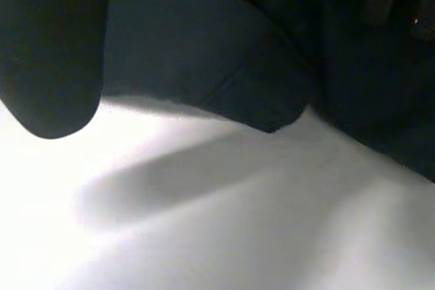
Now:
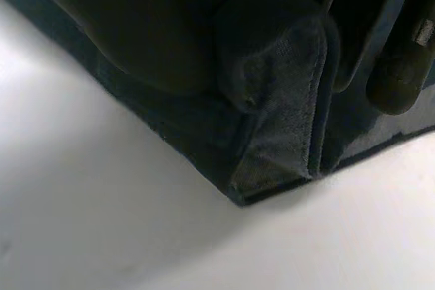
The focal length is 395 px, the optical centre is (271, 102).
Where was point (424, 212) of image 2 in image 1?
out of view
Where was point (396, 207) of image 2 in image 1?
out of view
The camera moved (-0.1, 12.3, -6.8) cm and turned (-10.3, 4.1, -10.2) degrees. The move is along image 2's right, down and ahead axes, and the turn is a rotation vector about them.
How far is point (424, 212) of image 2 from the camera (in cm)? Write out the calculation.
In image 1: out of view, so can't triangulate
Depth by eye ≈ 19.3 cm
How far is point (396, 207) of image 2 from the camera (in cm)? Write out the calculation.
In image 1: out of view, so can't triangulate
Depth by eye ≈ 18.8 cm
